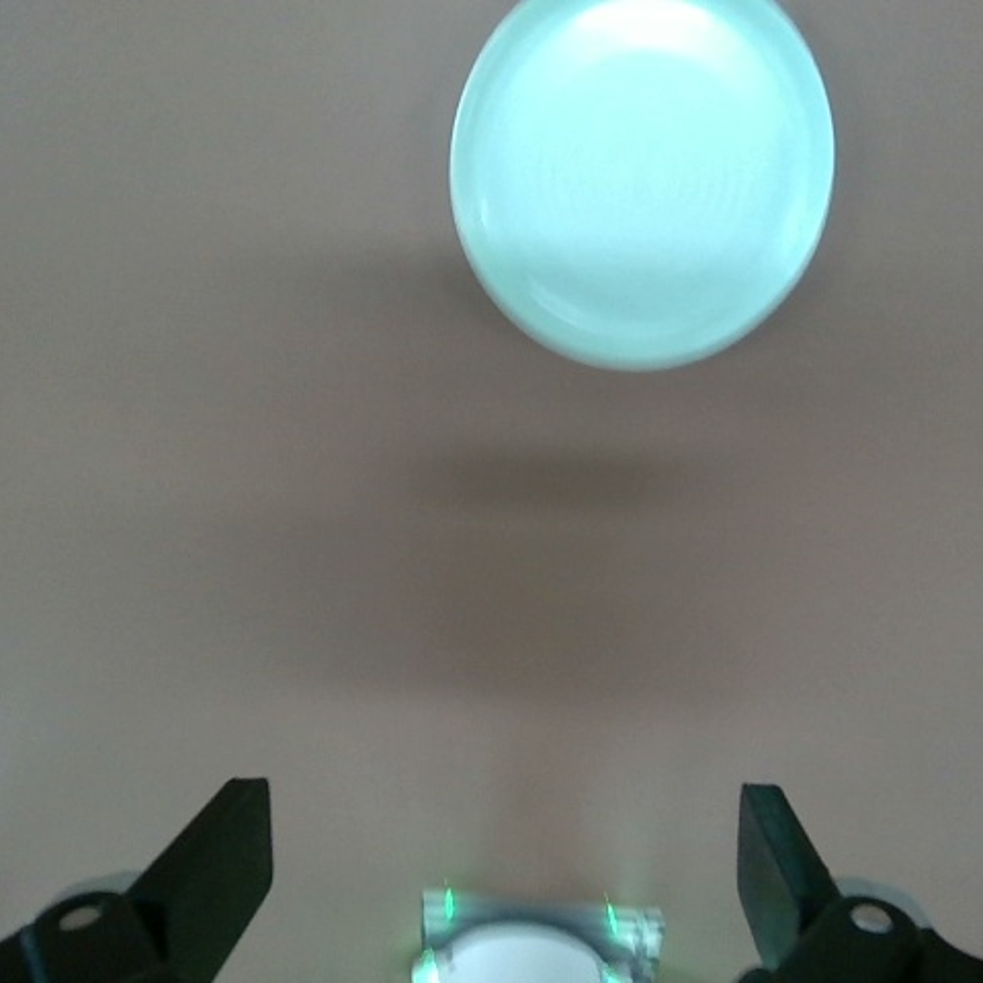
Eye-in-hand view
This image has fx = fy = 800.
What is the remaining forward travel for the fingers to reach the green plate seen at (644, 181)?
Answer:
24.7 cm
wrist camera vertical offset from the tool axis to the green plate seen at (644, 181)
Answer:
up by 20.0 cm
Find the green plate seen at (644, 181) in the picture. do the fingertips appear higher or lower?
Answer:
lower
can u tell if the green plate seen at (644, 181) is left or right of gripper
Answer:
right
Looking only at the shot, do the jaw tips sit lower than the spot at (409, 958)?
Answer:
no
